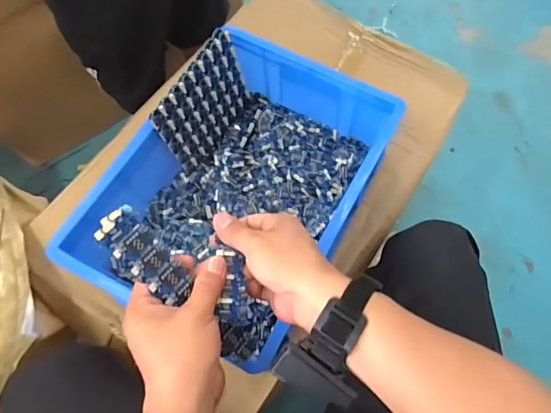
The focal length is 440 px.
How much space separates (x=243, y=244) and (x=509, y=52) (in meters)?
1.117

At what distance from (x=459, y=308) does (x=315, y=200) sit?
0.850 feet

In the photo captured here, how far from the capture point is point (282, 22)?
2.660 ft

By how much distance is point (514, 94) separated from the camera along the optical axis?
43.95 inches

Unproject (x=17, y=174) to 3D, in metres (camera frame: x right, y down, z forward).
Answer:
(-0.681, -0.088, 1.240)

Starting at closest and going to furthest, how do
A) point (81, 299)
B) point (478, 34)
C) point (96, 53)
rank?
point (81, 299) < point (96, 53) < point (478, 34)

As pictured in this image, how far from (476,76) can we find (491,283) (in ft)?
1.893

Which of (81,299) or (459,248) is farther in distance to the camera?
(81,299)

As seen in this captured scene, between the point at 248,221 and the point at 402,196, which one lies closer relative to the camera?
the point at 248,221

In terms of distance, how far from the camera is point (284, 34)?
2.672 feet

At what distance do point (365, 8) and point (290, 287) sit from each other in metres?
1.165

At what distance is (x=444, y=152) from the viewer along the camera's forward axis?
1.148 metres

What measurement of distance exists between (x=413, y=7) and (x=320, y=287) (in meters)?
1.196

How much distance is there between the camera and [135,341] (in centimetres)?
38.4

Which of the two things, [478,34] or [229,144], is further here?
[478,34]

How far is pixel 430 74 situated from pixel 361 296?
523 mm

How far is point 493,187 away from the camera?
3.605ft

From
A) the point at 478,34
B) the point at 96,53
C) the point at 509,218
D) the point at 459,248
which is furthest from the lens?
the point at 478,34

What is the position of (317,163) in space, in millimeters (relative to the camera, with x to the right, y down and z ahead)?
(70, -70, 697)

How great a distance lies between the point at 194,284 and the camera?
41.1cm

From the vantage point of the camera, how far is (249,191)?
2.243ft

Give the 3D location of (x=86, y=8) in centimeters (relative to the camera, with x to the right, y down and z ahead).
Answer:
(-30.4, -32.2, 72.5)

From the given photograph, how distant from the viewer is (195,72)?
60.6cm
